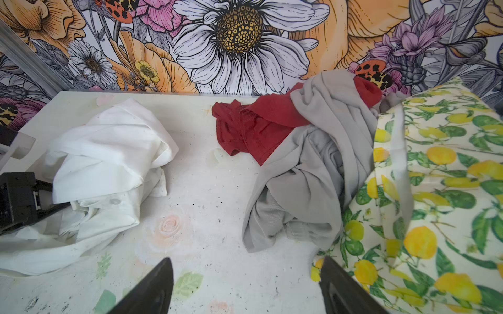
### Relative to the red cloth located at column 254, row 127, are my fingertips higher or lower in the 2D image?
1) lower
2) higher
1) lower

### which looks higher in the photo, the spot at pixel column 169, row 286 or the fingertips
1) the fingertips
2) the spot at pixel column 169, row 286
1) the fingertips

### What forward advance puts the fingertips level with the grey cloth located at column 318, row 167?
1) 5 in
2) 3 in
1) 5 in

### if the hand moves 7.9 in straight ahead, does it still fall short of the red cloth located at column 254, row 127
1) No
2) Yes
2) Yes

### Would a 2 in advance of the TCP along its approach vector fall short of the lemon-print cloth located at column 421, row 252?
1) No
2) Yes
1) No

